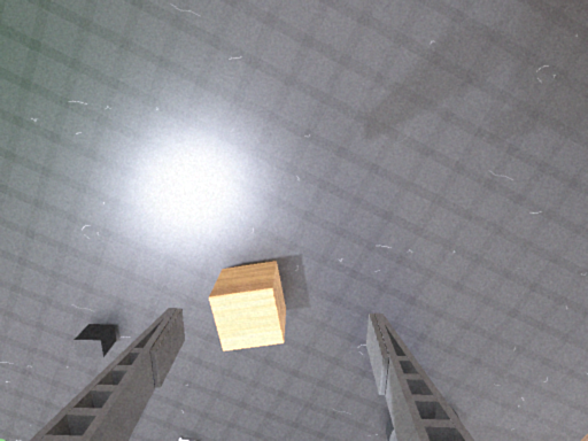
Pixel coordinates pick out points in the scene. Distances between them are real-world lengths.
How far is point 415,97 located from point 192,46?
200mm

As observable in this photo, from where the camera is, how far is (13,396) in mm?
430

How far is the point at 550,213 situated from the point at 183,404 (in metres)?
0.454

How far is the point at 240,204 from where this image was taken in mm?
351

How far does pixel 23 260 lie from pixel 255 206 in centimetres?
25.2

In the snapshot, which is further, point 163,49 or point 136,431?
point 136,431

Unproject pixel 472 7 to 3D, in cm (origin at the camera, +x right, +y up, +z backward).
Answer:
(14.8, 17.6, -29.5)

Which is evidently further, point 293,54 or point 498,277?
point 498,277

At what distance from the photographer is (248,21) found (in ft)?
0.987

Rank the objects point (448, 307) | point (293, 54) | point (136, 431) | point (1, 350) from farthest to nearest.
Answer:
point (136, 431) → point (1, 350) → point (448, 307) → point (293, 54)

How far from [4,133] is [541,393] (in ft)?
2.071

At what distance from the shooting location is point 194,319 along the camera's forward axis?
39.3 cm

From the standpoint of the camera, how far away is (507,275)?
37.0 cm

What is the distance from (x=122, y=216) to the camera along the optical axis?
35.7 cm

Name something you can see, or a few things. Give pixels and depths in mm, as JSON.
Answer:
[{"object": "block", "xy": [249, 306], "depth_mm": 320}]

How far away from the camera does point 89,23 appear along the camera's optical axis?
0.303 m

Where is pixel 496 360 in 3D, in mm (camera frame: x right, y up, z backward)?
(228, -157, -403)

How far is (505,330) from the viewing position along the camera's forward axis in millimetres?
390
